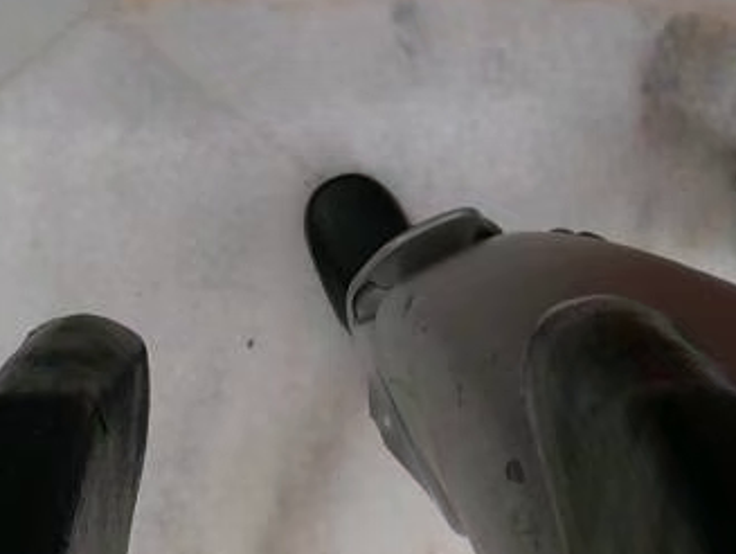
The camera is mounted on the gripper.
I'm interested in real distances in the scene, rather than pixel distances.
Can you measure the spot at pixel 728,138 to the spot at pixel 273,149? Answer: Around 12.1 inches, point to point.
Give me the range from the camera to the spot at pixel 273,149. Answer: 24.3 inches.
Give the depth of the spot at pixel 307,57 relative to the camera. Answer: I'd estimate 24.0 inches.
I'd like the distance from the camera to the spot at pixel 728,138. Answer: 25.4 inches.
